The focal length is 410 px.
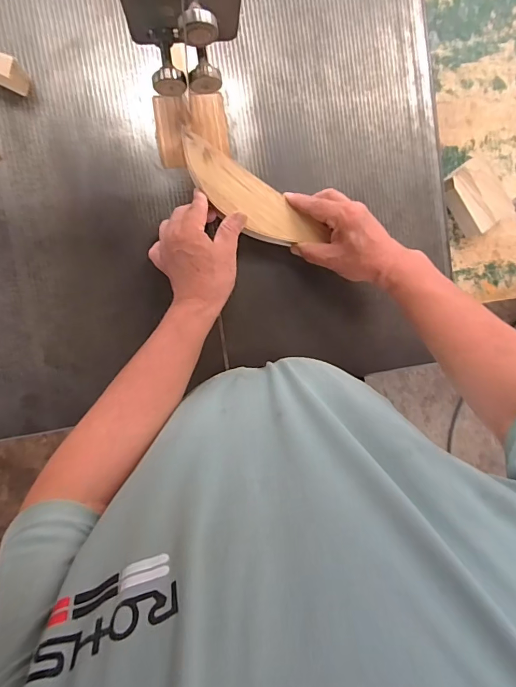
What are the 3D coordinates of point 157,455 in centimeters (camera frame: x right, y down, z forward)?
(-7.7, 8.6, 32.2)

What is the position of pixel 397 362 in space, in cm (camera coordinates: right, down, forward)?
(19.4, 2.5, 55.9)

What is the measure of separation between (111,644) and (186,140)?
1.477 ft

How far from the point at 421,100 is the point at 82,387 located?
22.93 inches

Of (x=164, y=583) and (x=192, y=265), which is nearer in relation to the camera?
(x=164, y=583)

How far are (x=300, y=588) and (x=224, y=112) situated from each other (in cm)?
50.6

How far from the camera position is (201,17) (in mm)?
304

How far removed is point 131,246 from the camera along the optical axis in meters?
0.50

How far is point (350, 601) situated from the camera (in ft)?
0.64

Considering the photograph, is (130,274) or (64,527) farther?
(130,274)

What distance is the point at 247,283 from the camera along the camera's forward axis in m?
0.52

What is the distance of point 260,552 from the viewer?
224mm

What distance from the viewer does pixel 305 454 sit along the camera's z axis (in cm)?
28.0

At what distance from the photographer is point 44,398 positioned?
504 millimetres

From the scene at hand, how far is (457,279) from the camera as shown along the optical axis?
68.0cm

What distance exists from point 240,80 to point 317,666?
567 mm

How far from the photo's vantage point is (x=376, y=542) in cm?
21.3

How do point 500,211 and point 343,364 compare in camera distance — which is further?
point 500,211

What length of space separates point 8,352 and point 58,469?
0.22 meters

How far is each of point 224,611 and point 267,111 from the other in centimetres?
52.3

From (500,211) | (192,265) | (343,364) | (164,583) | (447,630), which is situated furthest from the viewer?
(500,211)

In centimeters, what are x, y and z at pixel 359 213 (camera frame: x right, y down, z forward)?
(11.2, -14.5, 43.8)

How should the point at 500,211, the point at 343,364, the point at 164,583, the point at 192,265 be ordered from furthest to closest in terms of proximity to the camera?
the point at 500,211
the point at 343,364
the point at 192,265
the point at 164,583
